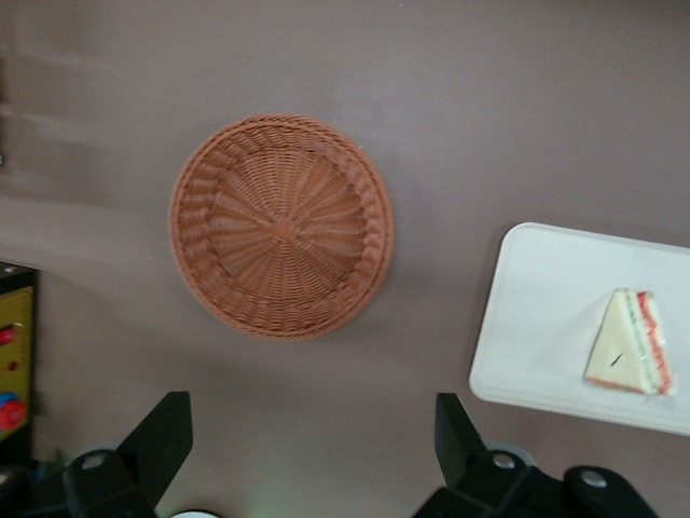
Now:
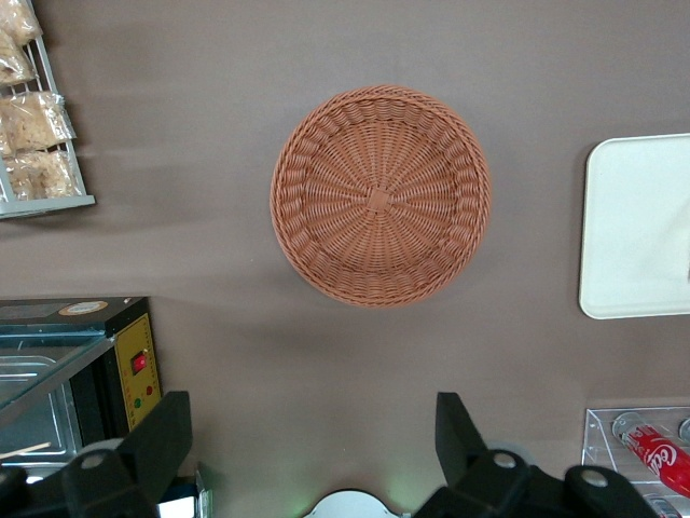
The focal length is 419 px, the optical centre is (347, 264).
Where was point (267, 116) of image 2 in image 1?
[193, 118]
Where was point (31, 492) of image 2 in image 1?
on the gripper
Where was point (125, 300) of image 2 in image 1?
[8, 268]
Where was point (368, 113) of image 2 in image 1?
[289, 140]
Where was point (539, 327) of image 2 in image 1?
[426, 393]
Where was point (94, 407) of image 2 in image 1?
out of view
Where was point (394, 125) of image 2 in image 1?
[314, 158]
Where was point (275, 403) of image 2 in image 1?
[147, 406]
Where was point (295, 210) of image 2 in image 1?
[198, 219]
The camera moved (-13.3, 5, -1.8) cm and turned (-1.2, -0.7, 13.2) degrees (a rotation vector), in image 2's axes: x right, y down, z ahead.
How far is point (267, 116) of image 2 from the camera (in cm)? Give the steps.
Same point in image 1: (193, 118)
Lens distortion: small
Corrected for the turn = (193, 118) rotated by (1.2, 0.7, -13.2) degrees = (167, 148)
Shift in x = 167 - 267 = -100 px
Pixels from centre = 167 - 347 = -180 px
Depth = (focal length * move right - pixels from centre * move ahead) / shift = (419 * (-13.3) - (-180) * (-1.8)) / (-100) = (-5572.7 - 324) / (-100) = -5896.7 / (-100) = 59.0 cm
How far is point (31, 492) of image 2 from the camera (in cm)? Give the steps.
Same point in image 1: it moves with the camera, so can't triangulate
Estimated depth ~ 10.0 cm
